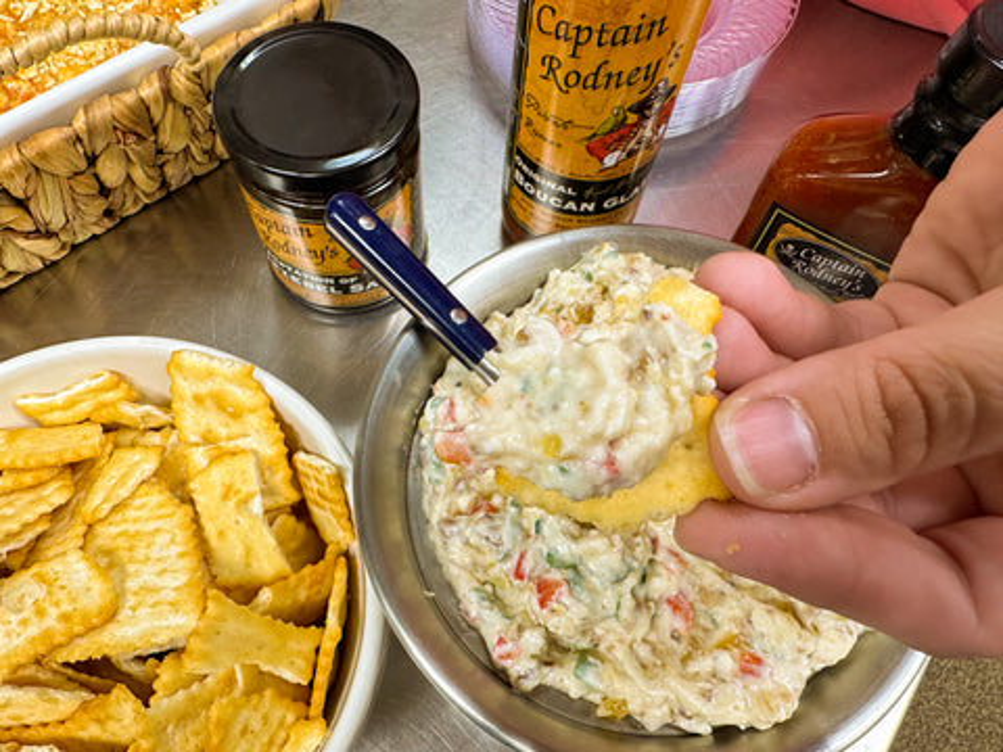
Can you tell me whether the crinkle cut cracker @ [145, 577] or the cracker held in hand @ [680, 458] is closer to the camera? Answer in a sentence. In this photo, of the crinkle cut cracker @ [145, 577] and the cracker held in hand @ [680, 458], the one closer to the camera is the cracker held in hand.
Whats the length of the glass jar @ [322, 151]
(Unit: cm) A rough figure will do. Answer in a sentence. The physical length of the glass jar @ [322, 151] comes to roughly 9 centimeters.
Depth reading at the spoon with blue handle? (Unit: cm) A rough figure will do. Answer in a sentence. The spoon with blue handle lies at roughly 34 centimeters from the camera.
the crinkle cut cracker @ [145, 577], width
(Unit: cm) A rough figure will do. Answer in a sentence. The span of the crinkle cut cracker @ [145, 577] from edge to edge is 5 centimeters.
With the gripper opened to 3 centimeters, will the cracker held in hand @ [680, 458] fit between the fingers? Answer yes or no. no
